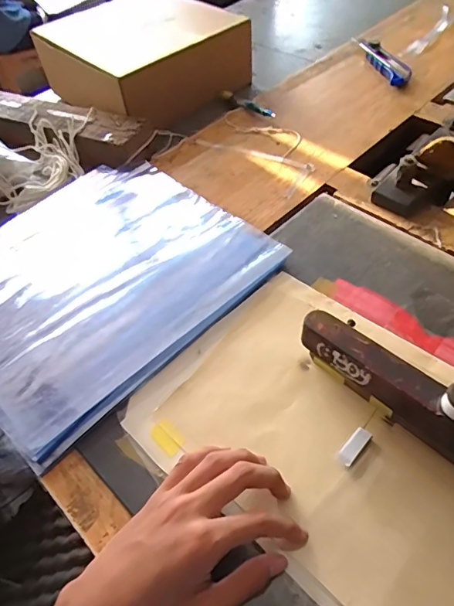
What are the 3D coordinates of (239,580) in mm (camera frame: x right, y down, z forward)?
(8, 178, 290)

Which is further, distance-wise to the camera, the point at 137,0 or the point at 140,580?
the point at 137,0

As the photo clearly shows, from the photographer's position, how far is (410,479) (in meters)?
0.338

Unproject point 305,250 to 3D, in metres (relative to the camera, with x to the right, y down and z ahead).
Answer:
(0.086, -0.058, 0.497)

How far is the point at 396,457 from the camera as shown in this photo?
13.71 inches

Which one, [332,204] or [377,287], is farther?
[332,204]

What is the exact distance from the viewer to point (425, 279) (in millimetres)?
465

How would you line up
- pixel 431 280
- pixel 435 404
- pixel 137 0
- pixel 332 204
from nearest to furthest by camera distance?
pixel 435 404 < pixel 431 280 < pixel 332 204 < pixel 137 0

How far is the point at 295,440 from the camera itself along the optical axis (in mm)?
365

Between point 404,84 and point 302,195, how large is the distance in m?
0.315

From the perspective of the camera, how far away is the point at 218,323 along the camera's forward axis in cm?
44.1

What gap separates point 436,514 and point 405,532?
27mm

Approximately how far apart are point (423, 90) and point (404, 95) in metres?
0.035

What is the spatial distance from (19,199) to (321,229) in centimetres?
40.1

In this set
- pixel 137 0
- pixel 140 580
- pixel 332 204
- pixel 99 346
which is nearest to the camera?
pixel 140 580

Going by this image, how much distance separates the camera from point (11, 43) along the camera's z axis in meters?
2.195

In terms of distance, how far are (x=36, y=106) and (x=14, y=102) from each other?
72mm

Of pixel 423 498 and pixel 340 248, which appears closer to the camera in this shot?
pixel 423 498

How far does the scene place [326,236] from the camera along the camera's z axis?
50.9cm

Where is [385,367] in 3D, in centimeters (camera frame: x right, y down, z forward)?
(11.7, 4.7, 33.2)

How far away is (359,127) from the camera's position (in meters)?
0.664

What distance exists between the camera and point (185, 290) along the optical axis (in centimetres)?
45.7

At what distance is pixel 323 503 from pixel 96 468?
182mm
